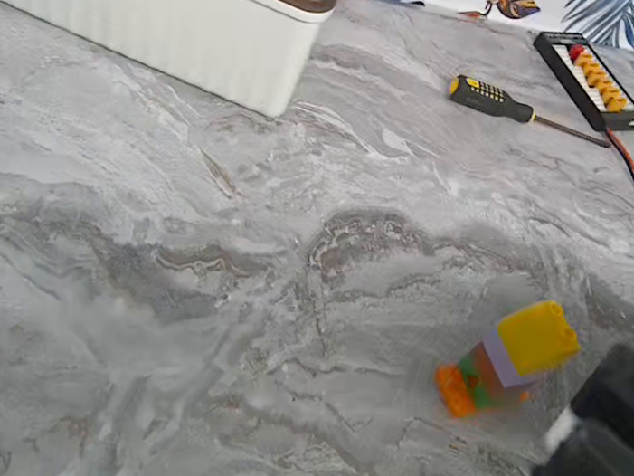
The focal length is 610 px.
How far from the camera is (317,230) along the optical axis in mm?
517

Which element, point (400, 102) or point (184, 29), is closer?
point (184, 29)

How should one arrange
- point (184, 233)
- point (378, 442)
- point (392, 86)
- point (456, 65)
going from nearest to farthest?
point (378, 442) < point (184, 233) < point (392, 86) < point (456, 65)

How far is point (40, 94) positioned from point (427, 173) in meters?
0.361

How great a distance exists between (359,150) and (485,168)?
0.434 ft

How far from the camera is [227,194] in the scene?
50.8 centimetres

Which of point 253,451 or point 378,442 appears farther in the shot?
point 378,442

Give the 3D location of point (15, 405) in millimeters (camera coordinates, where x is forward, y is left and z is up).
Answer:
(382, 185, -93)

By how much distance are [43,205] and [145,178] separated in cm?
8.0

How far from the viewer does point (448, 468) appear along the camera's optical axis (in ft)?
1.473

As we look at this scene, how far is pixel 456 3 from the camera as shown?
787 mm

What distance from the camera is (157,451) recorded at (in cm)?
39.7

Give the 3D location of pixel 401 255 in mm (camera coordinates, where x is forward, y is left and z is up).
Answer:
(530, -69, -9)

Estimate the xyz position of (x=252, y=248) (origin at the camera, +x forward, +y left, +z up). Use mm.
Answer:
(489, 53, -4)

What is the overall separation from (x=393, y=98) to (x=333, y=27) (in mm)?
112

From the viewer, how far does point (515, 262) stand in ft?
1.846

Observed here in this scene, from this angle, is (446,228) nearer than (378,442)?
No

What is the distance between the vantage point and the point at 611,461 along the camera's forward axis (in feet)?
0.309

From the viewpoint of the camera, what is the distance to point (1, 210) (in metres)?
0.440

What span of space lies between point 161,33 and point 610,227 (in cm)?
46.6

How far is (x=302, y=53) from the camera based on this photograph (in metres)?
0.495

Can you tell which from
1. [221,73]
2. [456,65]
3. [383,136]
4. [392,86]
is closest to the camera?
[221,73]

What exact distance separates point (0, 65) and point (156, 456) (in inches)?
13.30
